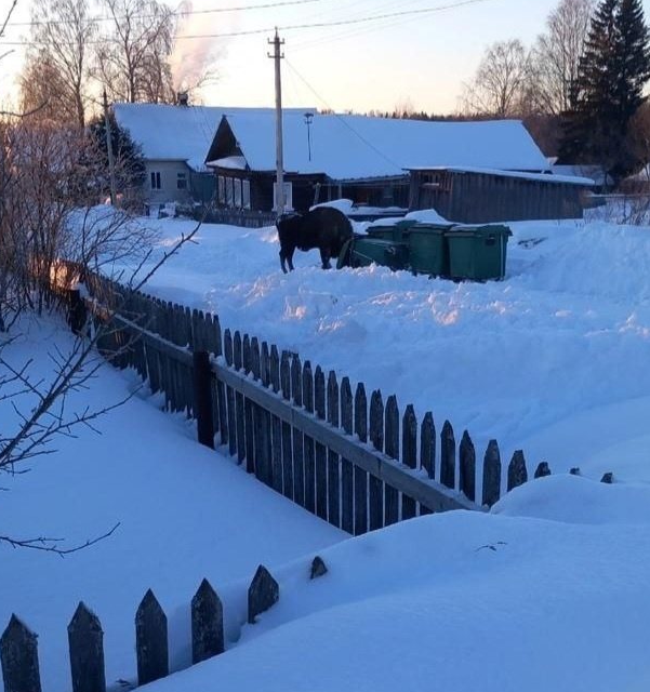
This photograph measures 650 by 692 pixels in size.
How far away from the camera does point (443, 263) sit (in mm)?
16349

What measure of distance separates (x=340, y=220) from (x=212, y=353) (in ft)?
31.6

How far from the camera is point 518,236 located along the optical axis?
18452 millimetres

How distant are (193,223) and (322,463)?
1102 inches

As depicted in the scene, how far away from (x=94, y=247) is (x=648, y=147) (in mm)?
35026

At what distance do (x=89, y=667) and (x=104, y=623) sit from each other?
1662 millimetres

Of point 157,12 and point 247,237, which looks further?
point 157,12

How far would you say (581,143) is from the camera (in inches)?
2068

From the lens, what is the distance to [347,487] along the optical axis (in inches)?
215

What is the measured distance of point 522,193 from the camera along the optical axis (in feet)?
95.3

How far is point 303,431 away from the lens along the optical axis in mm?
5799

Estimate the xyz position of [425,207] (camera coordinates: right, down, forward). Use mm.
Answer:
(3363, -4641, 29833)

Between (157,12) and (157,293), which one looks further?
(157,12)

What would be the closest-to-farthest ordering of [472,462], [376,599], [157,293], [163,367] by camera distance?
1. [376,599]
2. [472,462]
3. [163,367]
4. [157,293]

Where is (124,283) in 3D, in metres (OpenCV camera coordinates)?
(-2.82, -0.87, 12.53)

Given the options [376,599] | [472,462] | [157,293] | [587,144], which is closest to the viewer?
[376,599]

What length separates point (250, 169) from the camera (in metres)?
39.5

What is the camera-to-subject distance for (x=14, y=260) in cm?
789

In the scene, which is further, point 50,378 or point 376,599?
point 50,378

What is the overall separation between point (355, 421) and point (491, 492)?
1.36m

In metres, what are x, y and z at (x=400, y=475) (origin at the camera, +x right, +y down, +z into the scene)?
(0.41, 0.69, 4.74)

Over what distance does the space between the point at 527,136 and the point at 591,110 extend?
11.7 m

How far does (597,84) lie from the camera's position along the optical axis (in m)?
51.2
